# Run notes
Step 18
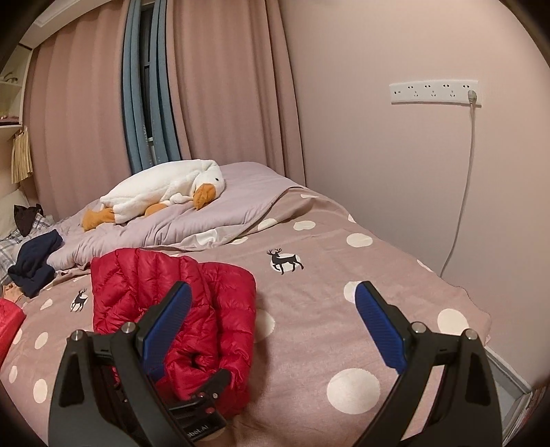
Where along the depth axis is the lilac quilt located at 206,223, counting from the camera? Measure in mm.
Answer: Around 647 mm.
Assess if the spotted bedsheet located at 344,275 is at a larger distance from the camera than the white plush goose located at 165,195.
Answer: no
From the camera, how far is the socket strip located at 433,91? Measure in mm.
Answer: It's roughly 467 mm from the lens.
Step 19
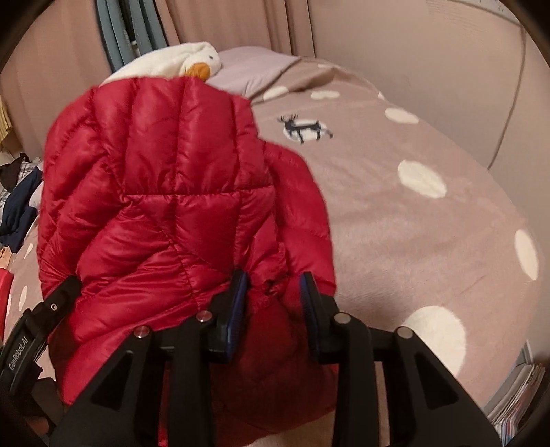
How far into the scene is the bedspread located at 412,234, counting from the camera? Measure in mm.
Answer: About 165 mm.
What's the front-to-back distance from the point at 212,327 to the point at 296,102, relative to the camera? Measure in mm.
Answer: Close to 314 mm.
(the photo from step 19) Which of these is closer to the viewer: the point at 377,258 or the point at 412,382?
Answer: Closer: the point at 412,382
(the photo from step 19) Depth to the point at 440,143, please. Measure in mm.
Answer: The depth is 246 mm.
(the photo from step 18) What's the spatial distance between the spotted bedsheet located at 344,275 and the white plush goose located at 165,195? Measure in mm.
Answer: Around 713 mm.
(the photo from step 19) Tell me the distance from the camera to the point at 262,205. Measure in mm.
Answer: 116 mm.
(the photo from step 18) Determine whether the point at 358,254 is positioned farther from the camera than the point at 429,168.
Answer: no
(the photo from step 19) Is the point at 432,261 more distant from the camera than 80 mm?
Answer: yes
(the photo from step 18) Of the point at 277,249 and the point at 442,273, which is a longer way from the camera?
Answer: the point at 442,273
